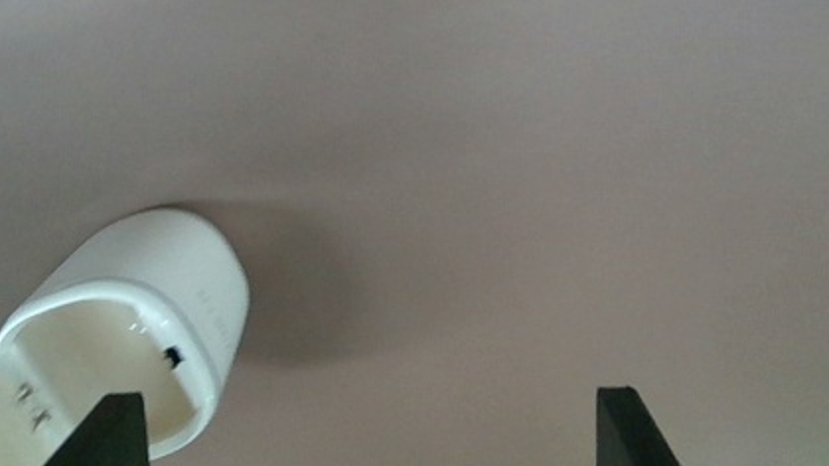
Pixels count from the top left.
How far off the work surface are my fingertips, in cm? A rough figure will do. 40
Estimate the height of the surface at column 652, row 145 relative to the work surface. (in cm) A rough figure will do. 0
